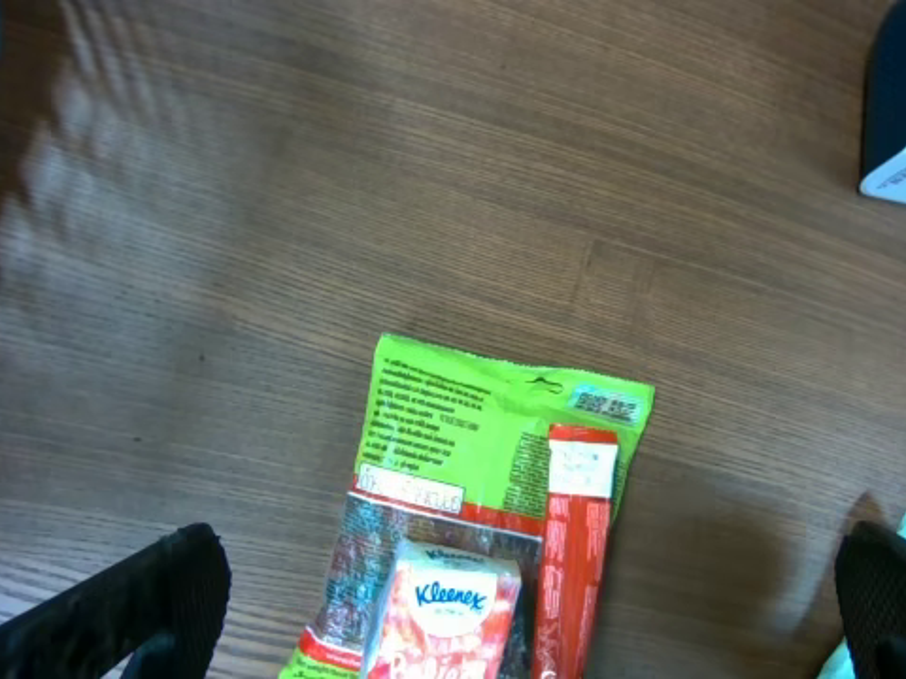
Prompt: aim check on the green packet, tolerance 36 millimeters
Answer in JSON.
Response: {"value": false}

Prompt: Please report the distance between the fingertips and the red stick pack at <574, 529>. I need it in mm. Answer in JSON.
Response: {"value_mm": 195}

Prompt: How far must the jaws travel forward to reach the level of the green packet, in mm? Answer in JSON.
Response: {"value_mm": 173}

